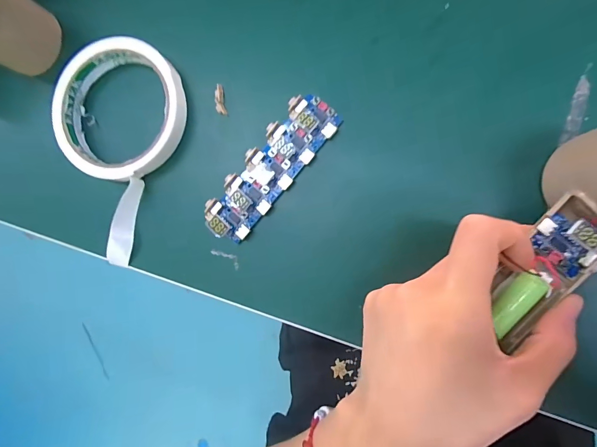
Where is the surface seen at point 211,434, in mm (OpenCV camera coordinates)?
(-316, 771, 1265)

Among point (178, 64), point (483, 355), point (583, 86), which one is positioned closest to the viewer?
point (483, 355)

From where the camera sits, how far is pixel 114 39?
23.3 centimetres

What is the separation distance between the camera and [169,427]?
1.239 m

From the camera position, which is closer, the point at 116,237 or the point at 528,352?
the point at 528,352

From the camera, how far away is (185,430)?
4.093 feet

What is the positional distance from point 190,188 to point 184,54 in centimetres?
9.5

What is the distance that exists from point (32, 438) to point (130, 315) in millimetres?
443

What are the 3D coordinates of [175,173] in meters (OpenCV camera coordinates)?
(-0.087, -0.035, 0.246)

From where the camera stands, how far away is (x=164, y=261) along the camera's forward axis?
9.86 inches

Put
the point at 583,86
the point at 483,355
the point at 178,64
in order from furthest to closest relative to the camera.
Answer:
the point at 178,64, the point at 583,86, the point at 483,355

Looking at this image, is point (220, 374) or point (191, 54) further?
point (220, 374)

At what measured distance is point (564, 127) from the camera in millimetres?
206

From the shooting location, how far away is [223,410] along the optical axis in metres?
1.291

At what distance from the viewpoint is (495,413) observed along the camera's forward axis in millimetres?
154

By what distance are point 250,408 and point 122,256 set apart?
1277 mm

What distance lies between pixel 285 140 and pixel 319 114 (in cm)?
2.7

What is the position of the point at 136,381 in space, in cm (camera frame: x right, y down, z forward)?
(-57.0, 55.6, 121.7)

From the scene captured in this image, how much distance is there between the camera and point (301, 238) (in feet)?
0.787

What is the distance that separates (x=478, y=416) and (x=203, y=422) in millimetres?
1355

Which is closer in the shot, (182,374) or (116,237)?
(116,237)

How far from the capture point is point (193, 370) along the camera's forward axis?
1285 mm

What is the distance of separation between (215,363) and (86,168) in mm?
1239
